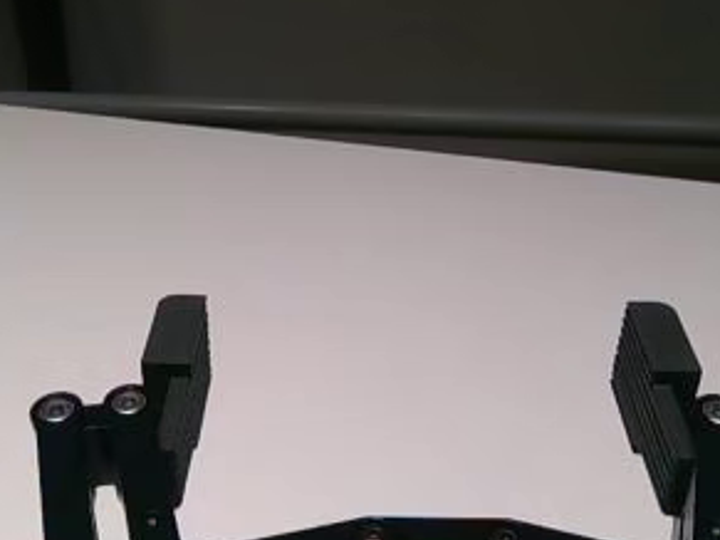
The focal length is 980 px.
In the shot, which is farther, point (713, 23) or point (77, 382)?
point (713, 23)

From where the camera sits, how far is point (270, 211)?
0.424m

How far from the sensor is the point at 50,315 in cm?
36.2

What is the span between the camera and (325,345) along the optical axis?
1.142 feet

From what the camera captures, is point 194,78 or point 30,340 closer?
point 30,340

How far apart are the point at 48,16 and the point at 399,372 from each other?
2.607 feet

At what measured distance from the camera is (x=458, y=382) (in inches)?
13.07

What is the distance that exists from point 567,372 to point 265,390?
0.103 metres

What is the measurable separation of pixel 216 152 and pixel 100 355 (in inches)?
5.98

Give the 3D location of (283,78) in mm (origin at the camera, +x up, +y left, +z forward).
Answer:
(194, 78, 974)

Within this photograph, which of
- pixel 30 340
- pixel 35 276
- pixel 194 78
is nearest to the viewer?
pixel 30 340

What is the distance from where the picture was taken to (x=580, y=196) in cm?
43.3

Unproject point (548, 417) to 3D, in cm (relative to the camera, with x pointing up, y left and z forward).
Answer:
(-4.7, -6.0, 31.8)

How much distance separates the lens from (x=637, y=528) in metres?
0.281

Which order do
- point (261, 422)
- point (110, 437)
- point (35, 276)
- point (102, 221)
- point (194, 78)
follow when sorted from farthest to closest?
point (194, 78) → point (102, 221) → point (35, 276) → point (261, 422) → point (110, 437)

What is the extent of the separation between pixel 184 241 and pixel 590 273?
0.164 meters

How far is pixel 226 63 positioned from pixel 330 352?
2.230 ft

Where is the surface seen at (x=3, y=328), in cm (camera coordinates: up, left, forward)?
(-2.1, 13.0, 35.6)

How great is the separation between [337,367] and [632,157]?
0.561m

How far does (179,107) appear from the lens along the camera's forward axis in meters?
0.789

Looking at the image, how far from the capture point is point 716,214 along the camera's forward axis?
1.379 feet

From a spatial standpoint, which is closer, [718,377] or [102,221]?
[718,377]

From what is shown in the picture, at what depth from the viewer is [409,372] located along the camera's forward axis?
337 millimetres
